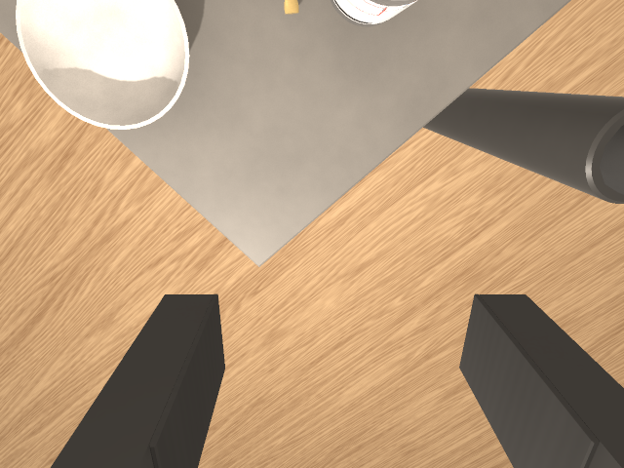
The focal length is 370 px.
**Question:** What's the distance from my viewpoint to the bowl seen at (106, 57)? Answer in a sentence.
**Answer:** The distance between the camera and the bowl seen at (106, 57) comes out to 289 millimeters.

**Question:** Would you say point (623, 225) or point (250, 200) is farther from the camera? Answer in a sentence.
**Answer:** Comparing how far point (623, 225) and point (250, 200) are from the camera, the farther is point (623, 225).

**Question:** How far is point (404, 27) from me, looking through this camera? Answer in a sentence.
**Answer:** Point (404, 27) has a depth from the camera of 290 millimeters.

**Question:** What is the distance between the camera and point (185, 287)? Answer in a sentence.
**Answer:** The depth of point (185, 287) is 1449 millimeters.

**Question:** What is the Euclidean distance between the bowl seen at (106, 57) and point (133, 322)? Answer in a sentence.
**Answer:** The distance separating the bowl seen at (106, 57) and point (133, 322) is roughly 1435 millimeters.

**Question:** If I'm looking through this camera, how far away is point (418, 226)? Answer in a sentence.
**Answer:** The camera is separated from point (418, 226) by 1375 millimeters.

**Question:** I need to know: is point (401, 112) over 200 millimeters from the camera?
**Answer:** yes

**Question:** please estimate depth for point (133, 322)
Answer in a sentence.
**Answer:** Point (133, 322) has a depth from the camera of 1506 millimeters.

